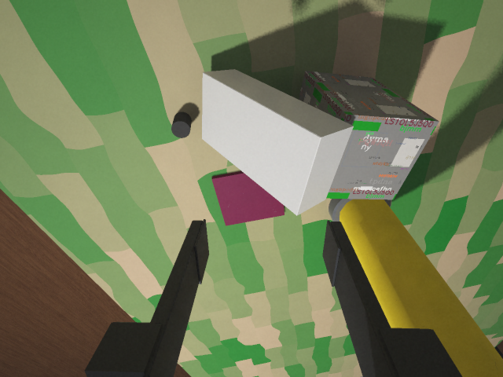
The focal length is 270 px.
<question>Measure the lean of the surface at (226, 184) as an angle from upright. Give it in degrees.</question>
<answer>90 degrees</answer>
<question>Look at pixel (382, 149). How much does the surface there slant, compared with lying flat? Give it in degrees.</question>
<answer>0 degrees</answer>
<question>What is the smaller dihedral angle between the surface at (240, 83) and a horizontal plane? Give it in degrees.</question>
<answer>90 degrees</answer>
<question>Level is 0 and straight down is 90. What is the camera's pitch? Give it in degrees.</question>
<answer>51 degrees</answer>
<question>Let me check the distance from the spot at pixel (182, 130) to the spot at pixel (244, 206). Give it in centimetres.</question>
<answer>15cm</answer>
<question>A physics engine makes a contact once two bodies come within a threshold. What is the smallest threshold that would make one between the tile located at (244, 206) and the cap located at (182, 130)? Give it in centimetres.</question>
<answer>7cm</answer>
